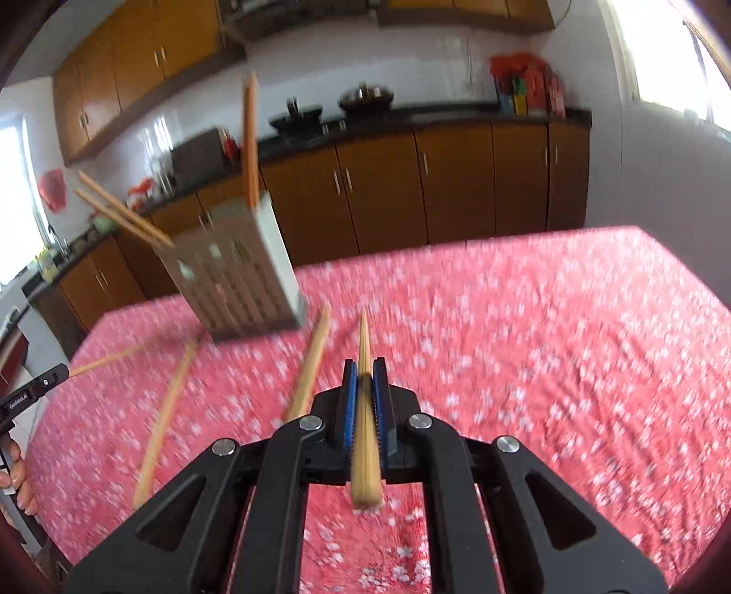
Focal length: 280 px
Query: Nearer to camera: the point at 259,76, or the holder at 242,279?
Options: the holder at 242,279 | the point at 259,76
Result: the holder at 242,279
Query: Need depth of the point at 500,491 from the camera.
Options: 0.053m | 0.029m | 0.095m
Result: 0.053m
Query: If I'm looking through this camera, how far away is the point at 403,429?
Options: 0.079m | 0.049m
Result: 0.079m
Query: For the point at 402,244 and the point at 588,432, which is farther from the camera?
Options: the point at 402,244 | the point at 588,432
Result: the point at 402,244
Query: At what distance from the camera does the point at 448,185 appear?
Options: 2.095m | 1.333m
Result: 1.333m
Query: How far does the point at 152,208 lie from the point of view of this shot?
Options: 1.230m | 0.563m | 2.685m
Result: 1.230m
